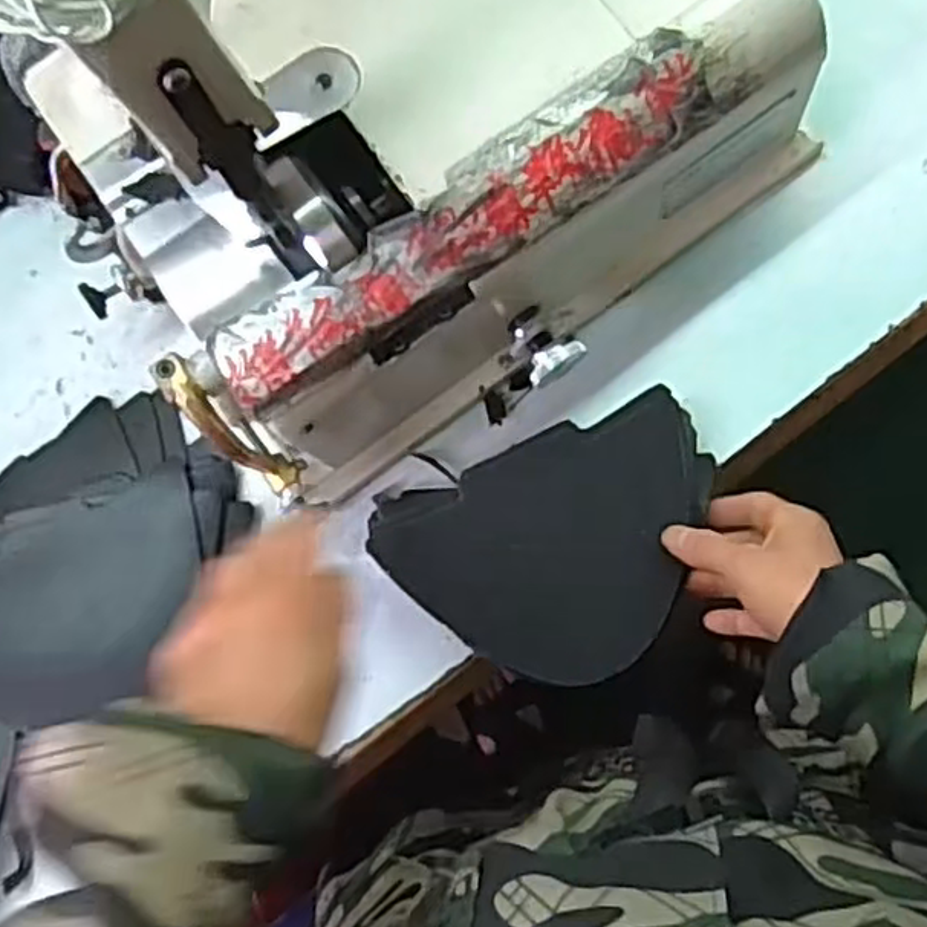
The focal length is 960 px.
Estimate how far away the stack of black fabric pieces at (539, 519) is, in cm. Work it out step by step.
Edge pixels: (402, 592), (713, 462)
True size ~ 19.1 cm
Apparent size = sqrt((713 - 402)**2 + (592 - 462)**2) = 337 px
Depth = focal length * true size / apparent size = 960 * 19.1 / 337 = 54.4 cm
